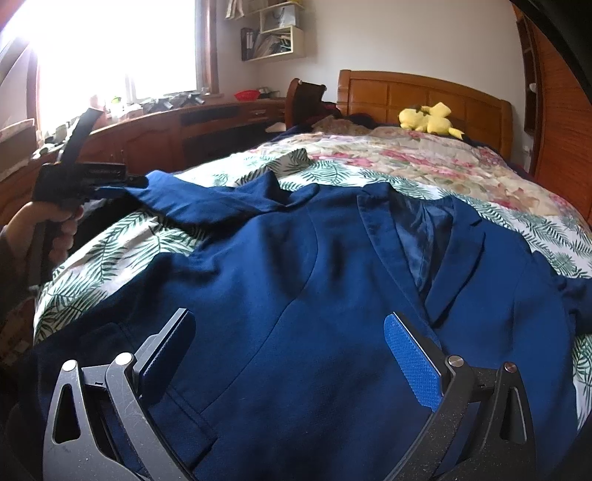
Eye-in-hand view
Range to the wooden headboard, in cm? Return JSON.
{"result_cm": 124.5}
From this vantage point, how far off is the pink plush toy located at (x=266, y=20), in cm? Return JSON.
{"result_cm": null}
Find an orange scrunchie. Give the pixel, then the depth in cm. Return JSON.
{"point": null, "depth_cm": null}
